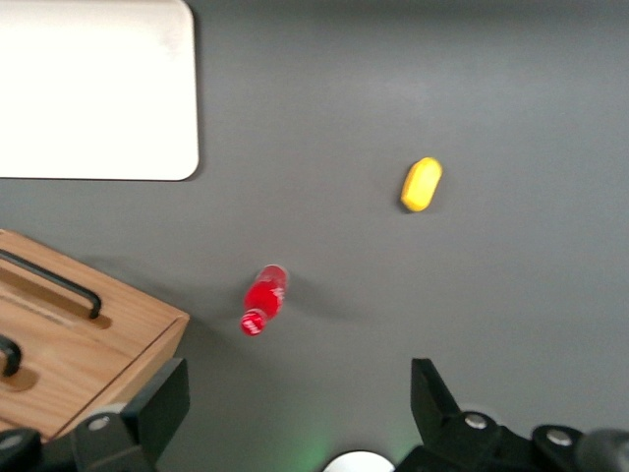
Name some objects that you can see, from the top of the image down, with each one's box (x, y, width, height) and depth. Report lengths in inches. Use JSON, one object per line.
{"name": "white tray", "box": [0, 0, 199, 180], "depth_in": 22.8}
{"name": "yellow object", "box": [401, 157, 41, 54], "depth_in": 22.1}
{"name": "wooden box", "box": [0, 230, 189, 211], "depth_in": 18.6}
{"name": "red bottle", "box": [241, 265, 47, 71], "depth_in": 19.9}

